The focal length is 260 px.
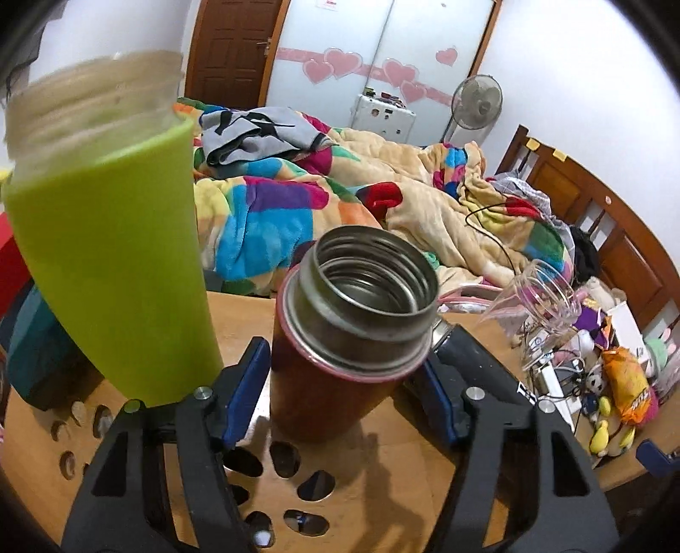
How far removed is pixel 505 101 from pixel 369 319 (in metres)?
2.011

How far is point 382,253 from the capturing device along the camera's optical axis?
0.311 feet

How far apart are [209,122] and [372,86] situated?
1.541 meters

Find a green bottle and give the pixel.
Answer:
[111,272]

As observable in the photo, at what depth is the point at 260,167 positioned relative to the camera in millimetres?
501

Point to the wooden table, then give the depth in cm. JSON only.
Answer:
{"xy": [383, 481], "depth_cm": 13.3}

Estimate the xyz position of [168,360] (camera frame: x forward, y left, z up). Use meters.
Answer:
(0.073, 0.060, -0.030)

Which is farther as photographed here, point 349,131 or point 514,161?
point 514,161

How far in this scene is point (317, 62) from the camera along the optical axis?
142.0 cm

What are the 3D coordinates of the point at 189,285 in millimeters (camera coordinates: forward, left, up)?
(74, 48, -3)

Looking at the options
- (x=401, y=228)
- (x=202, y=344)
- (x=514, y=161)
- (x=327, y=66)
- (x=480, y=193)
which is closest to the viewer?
(x=202, y=344)

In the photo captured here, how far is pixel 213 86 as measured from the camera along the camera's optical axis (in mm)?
1797

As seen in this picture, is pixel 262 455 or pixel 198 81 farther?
pixel 198 81

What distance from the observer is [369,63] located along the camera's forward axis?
144.7cm

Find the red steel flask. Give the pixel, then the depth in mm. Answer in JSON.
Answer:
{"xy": [340, 340], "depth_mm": 74}

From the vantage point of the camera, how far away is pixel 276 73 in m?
1.442

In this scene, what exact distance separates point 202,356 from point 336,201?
1.272 feet

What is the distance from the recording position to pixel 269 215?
0.380m

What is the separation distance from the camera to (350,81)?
1546 mm

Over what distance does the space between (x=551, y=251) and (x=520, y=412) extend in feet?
2.304
